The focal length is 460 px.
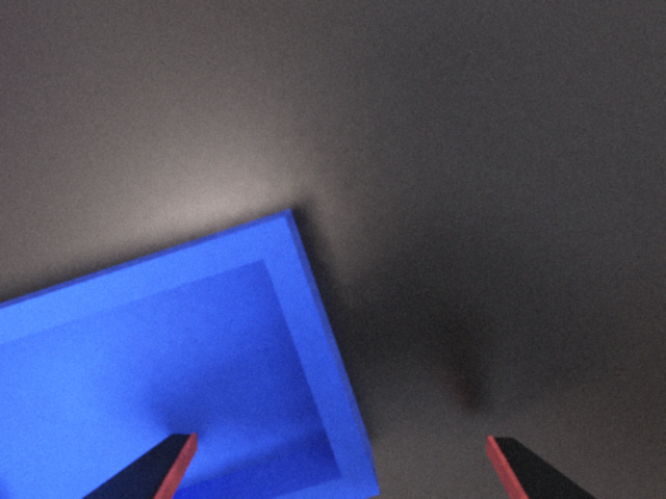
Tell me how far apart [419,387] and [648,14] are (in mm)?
94

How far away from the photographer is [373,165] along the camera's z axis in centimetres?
9.9

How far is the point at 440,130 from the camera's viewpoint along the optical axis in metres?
0.098

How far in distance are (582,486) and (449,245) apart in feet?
0.232

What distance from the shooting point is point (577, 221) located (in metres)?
0.102

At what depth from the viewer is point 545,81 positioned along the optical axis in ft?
0.317

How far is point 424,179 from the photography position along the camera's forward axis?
0.326 feet

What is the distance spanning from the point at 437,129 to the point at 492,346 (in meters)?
0.051

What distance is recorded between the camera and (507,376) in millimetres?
108

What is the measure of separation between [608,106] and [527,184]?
2.3 centimetres

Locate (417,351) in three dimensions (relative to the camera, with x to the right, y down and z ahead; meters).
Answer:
(0.020, 0.024, 0.106)

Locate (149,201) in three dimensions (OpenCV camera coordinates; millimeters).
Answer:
(-40, -10, 99)

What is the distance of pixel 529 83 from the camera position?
0.317 feet

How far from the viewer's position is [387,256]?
0.102 m

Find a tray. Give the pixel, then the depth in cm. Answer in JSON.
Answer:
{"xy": [183, 375], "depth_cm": 10.3}
